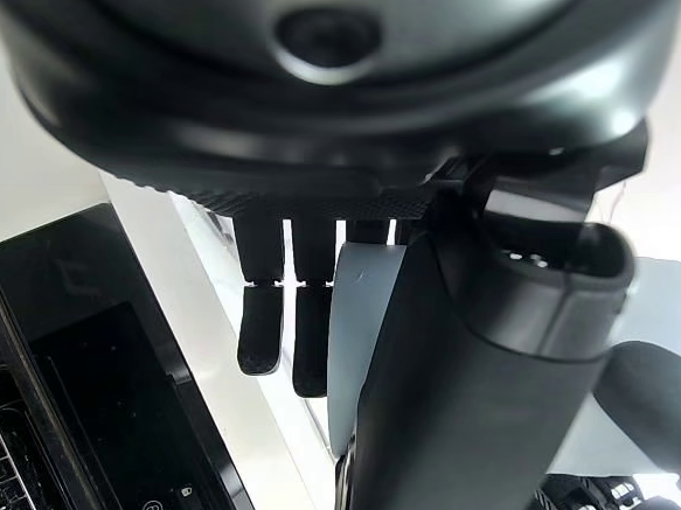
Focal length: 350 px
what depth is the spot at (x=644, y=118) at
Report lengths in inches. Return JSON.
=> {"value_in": 2.3}
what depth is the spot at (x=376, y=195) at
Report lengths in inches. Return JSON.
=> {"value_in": 3.0}
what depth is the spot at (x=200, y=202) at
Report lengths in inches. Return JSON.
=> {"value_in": 3.3}
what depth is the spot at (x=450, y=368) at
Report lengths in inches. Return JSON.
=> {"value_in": 2.5}
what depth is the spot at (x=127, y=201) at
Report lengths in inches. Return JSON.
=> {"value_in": 11.5}
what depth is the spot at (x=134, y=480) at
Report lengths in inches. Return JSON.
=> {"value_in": 12.2}
